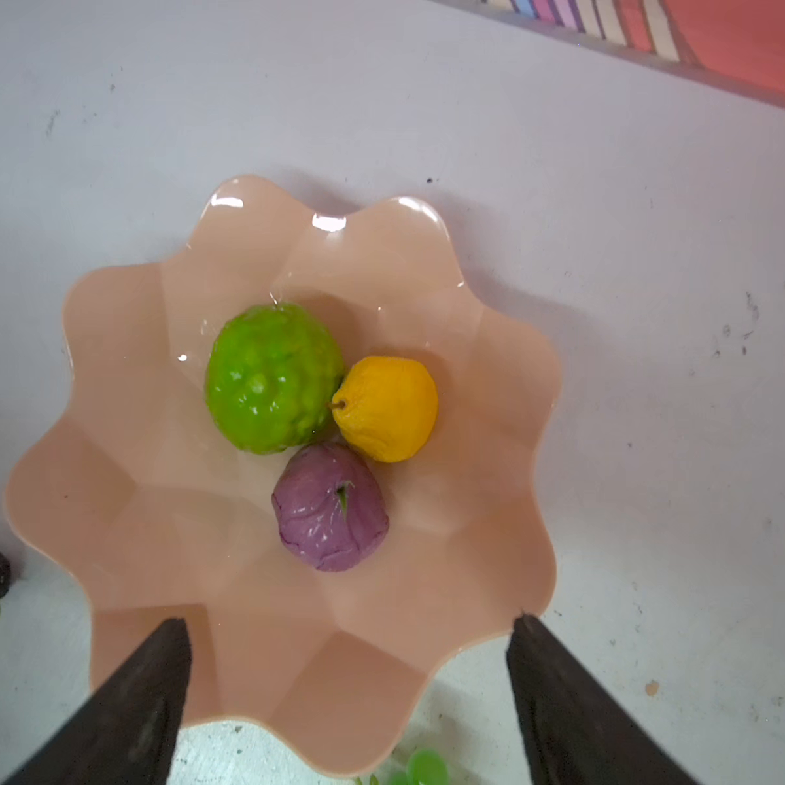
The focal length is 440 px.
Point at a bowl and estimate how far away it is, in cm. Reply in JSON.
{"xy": [133, 494], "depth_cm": 23.2}
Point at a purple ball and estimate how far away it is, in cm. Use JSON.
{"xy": [329, 500], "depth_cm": 19.8}
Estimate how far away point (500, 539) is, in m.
0.203
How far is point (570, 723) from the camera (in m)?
0.072
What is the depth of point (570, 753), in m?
0.074
